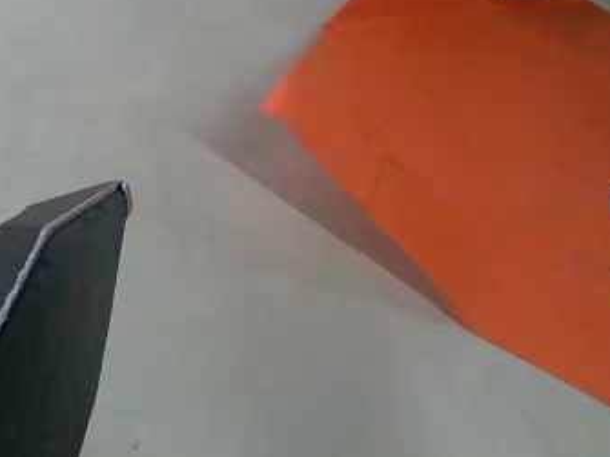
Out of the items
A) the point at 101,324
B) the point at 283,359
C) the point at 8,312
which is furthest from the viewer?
the point at 283,359

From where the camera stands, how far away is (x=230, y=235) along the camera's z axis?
0.18m

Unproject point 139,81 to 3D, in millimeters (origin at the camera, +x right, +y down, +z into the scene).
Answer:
(-47, -42, 202)

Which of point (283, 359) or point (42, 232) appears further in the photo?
point (283, 359)

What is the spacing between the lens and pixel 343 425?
0.16 m

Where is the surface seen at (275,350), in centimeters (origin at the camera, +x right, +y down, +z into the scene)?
(-0.6, 2.7, 16.5)

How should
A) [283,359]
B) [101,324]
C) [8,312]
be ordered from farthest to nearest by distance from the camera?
1. [283,359]
2. [101,324]
3. [8,312]

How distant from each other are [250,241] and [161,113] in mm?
47

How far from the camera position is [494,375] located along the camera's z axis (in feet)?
0.56

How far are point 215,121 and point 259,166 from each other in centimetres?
1.9

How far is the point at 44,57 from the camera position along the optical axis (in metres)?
0.20

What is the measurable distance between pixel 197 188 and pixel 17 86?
60 mm

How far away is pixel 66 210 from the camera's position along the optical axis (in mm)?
84

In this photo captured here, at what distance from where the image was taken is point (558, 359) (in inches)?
6.90

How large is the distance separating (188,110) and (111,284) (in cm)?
10.8

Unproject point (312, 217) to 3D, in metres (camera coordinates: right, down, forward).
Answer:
(0.002, -0.003, 0.183)

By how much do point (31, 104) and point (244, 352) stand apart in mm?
91

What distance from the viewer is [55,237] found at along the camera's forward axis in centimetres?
7.5

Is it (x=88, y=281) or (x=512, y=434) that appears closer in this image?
(x=88, y=281)

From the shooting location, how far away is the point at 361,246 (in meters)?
0.18

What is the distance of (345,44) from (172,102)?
0.05 m

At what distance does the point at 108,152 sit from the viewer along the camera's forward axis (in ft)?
0.61
